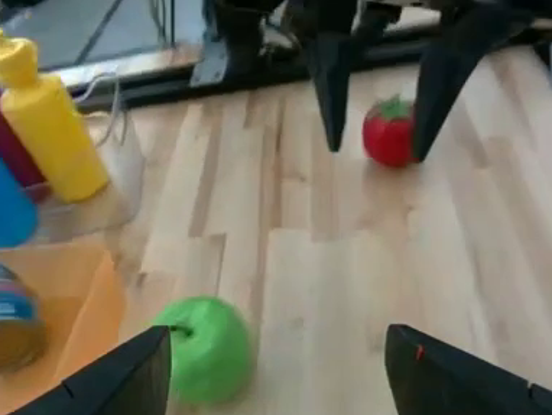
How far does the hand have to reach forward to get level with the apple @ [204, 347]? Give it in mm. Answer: Approx. 185 mm.
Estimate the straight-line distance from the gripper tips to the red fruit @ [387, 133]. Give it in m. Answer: Close to 0.398 m.
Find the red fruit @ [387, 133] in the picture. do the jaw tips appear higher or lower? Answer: The jaw tips are lower in the picture.
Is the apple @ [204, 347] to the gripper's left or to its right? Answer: For the apple @ [204, 347], it's left.
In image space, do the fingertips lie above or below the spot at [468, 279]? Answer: The fingertips appear below the spot at [468, 279] in the camera image.
